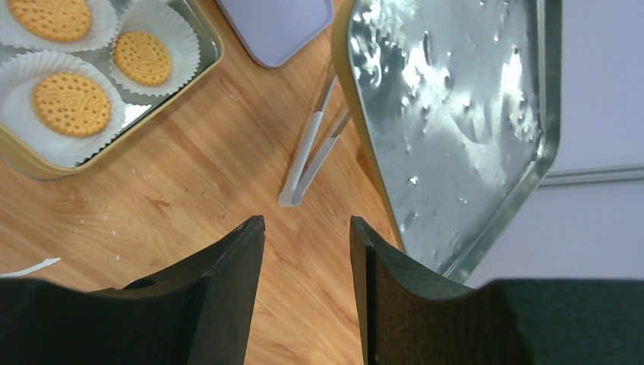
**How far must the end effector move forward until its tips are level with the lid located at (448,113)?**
2.4 in.

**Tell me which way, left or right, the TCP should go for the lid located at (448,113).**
Right.

